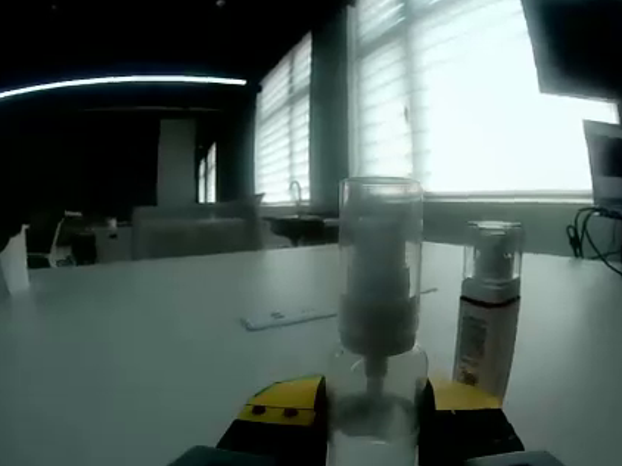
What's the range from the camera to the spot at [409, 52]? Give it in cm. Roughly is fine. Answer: 166 centimetres
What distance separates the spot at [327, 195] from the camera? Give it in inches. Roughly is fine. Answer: 100 inches
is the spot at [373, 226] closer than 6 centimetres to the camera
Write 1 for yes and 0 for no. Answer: 0
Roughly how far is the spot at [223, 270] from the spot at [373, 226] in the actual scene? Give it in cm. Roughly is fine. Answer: 65 centimetres
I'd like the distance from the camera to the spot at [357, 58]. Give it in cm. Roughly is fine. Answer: 217 centimetres
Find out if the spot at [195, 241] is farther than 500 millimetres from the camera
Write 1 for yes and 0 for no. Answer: 1
